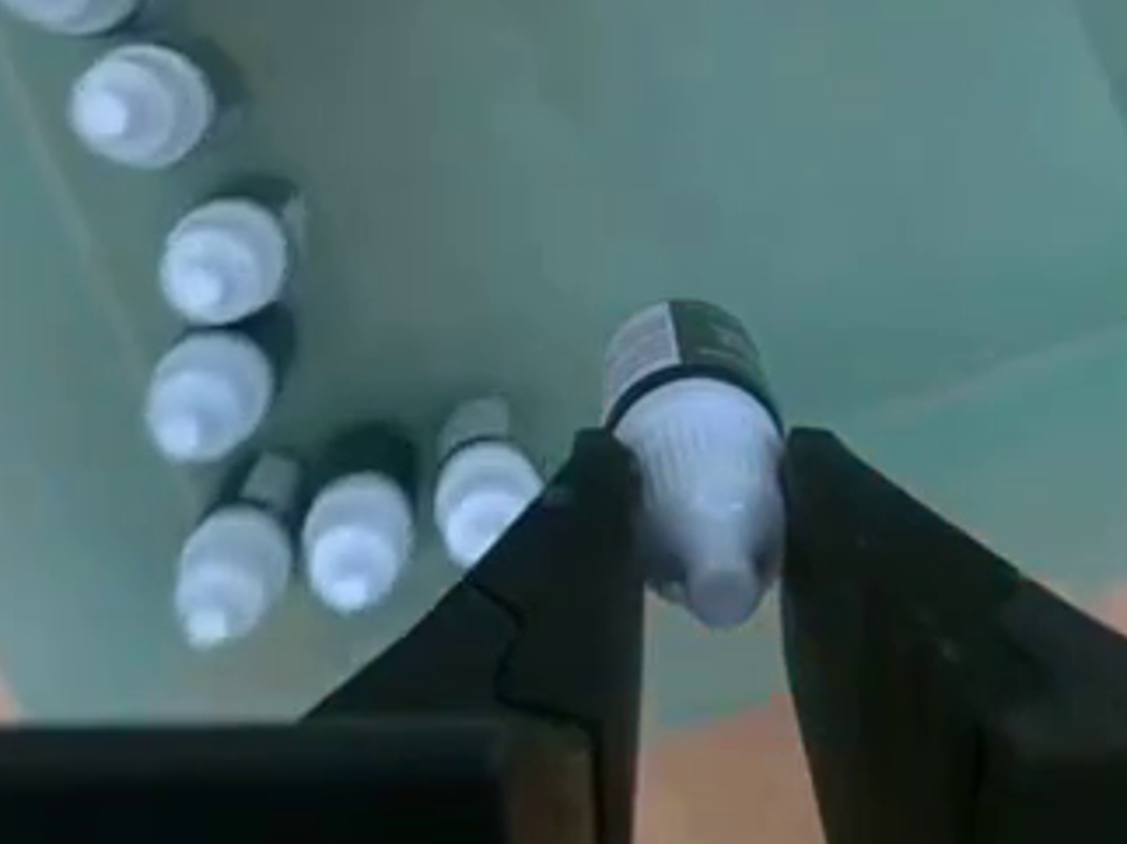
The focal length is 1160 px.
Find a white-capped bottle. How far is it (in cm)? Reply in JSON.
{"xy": [488, 485], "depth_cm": 18.5}
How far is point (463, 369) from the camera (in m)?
0.22
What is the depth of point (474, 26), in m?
0.20
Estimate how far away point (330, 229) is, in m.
0.21
